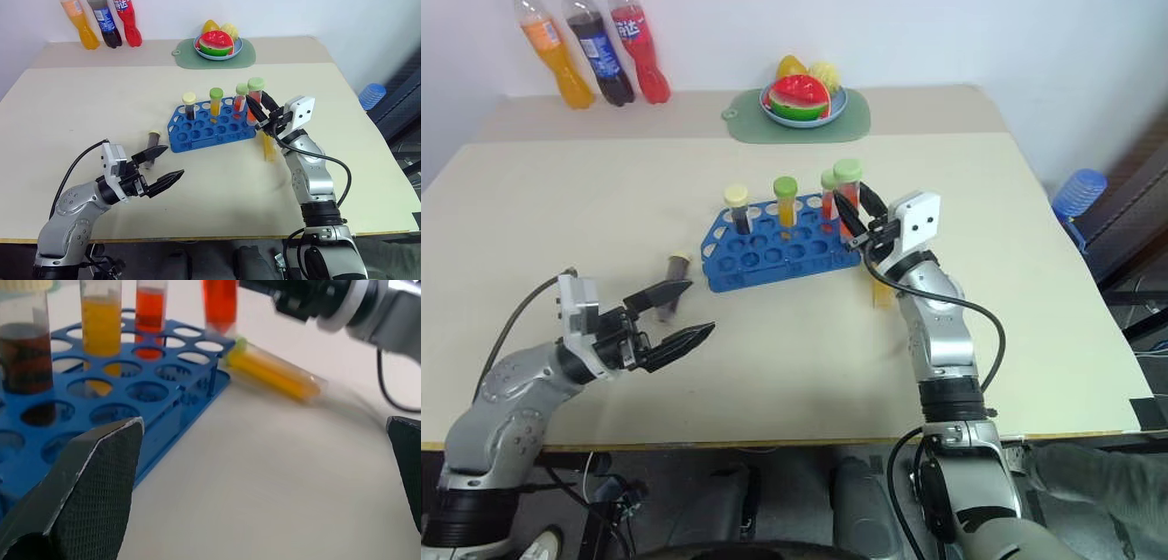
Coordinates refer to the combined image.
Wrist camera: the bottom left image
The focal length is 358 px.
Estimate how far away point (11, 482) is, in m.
0.152
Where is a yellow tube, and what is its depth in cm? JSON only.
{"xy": [275, 369], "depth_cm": 36.6}
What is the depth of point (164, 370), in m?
0.275
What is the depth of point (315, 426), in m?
0.323
